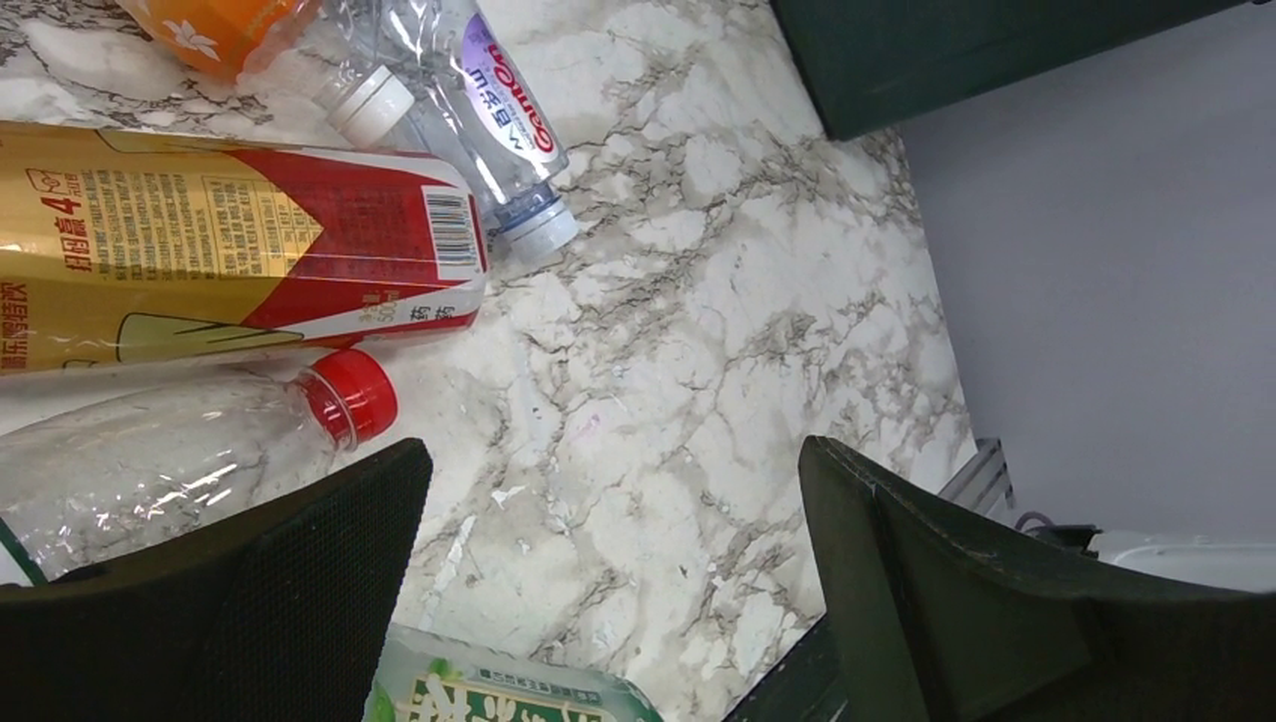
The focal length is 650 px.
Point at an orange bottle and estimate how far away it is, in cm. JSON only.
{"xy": [227, 36], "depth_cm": 20.3}
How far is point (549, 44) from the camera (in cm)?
36.6
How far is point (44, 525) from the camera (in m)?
0.189
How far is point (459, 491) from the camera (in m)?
0.285
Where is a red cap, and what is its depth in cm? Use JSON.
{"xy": [352, 372], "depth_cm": 21.5}
